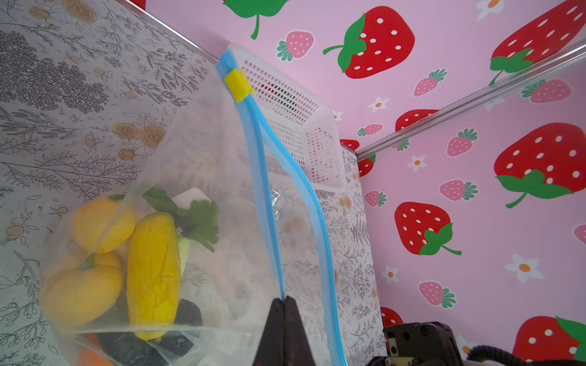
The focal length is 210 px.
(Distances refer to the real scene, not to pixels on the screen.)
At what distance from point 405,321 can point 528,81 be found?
0.776m

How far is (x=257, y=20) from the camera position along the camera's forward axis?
18.35 inches

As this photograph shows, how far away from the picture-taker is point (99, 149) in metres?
0.310

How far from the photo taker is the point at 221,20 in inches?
18.17

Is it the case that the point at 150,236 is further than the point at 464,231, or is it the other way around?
the point at 464,231

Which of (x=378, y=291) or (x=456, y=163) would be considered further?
(x=378, y=291)

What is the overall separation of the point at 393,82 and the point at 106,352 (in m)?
0.828

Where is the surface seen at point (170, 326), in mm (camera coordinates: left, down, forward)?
(120, 132, 217)

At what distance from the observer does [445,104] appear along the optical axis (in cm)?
71.0

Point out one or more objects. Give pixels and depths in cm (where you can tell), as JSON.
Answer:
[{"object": "zipper", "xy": [265, 190]}, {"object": "food", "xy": [152, 272], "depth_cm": 21.0}]

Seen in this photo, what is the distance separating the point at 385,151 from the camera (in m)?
0.885

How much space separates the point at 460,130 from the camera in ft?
2.280

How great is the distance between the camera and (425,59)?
561 mm

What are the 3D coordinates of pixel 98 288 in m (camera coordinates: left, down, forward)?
(0.193, 0.093, 0.212)

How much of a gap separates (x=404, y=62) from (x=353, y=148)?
0.395 meters

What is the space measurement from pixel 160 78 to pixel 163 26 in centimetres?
13.1

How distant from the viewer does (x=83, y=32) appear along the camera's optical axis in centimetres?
33.8

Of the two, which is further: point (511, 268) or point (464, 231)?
point (464, 231)
